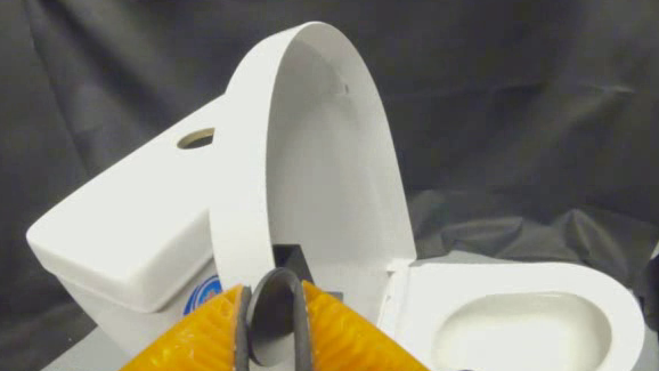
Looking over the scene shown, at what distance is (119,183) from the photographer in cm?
25.2

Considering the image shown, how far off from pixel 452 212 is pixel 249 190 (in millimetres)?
1059

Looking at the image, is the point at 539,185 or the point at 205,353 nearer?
the point at 205,353

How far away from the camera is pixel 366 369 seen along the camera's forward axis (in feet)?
0.308

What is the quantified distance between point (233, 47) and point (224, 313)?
0.850 m

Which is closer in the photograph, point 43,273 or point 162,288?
point 162,288

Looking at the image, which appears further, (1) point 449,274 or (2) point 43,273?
(2) point 43,273

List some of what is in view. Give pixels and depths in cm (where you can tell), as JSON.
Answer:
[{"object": "tank", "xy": [130, 230], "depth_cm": 19.6}, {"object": "open bowl", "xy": [518, 346]}, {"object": "seat ring", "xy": [598, 289]}, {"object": "pale floor strip", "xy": [74, 361], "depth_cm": 83.5}]

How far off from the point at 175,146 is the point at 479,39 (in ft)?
2.470

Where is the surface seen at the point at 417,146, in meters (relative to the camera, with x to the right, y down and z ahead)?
(0.241, -0.115, 0.973)

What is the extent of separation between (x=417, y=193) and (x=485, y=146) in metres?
0.257

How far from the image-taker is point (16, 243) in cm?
78.1

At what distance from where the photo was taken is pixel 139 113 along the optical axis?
3.076 ft

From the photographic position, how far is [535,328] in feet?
1.362

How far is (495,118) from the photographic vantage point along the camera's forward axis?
887 millimetres

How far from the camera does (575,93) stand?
77.7 centimetres

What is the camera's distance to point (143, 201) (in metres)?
0.226

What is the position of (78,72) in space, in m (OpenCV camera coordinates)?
(-0.704, -0.351, 0.811)
